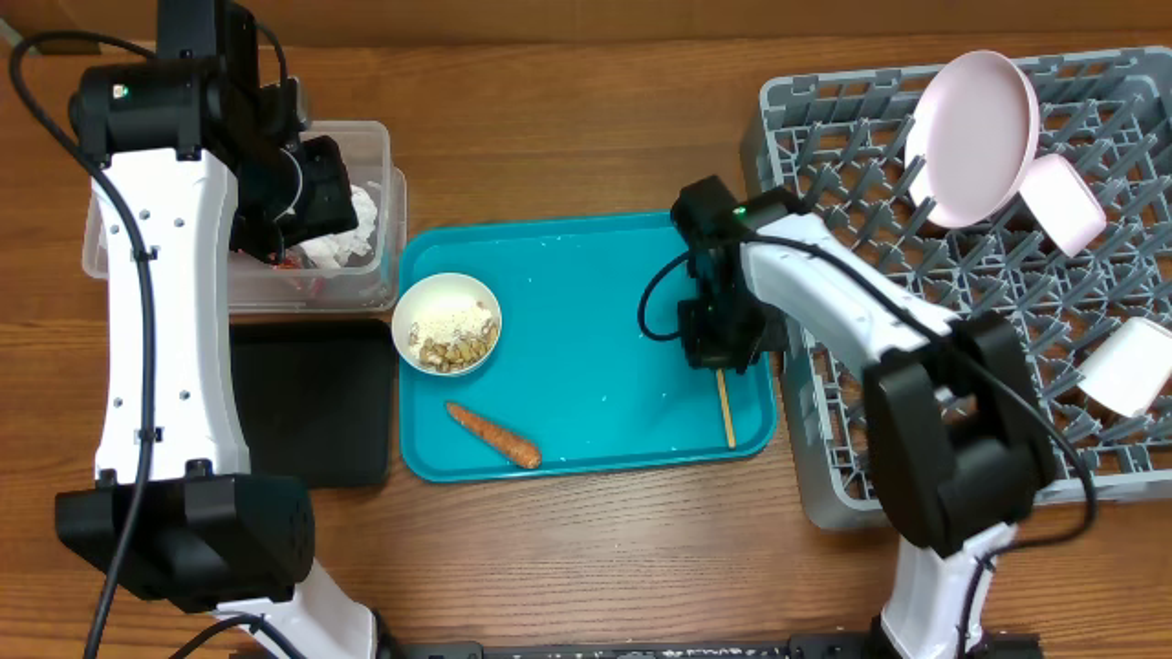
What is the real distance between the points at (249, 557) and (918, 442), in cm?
37.8
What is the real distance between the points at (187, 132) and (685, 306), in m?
0.502
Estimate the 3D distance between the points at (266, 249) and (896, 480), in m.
0.492
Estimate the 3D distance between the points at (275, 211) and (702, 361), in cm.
41.2
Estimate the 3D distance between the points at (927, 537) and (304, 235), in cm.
48.5
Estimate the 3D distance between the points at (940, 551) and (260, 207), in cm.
50.6
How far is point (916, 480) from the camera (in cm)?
48.6
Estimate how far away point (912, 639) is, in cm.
64.8
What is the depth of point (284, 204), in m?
0.601
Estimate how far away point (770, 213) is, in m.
0.653
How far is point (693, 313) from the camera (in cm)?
83.0
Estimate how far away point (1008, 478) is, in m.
0.498
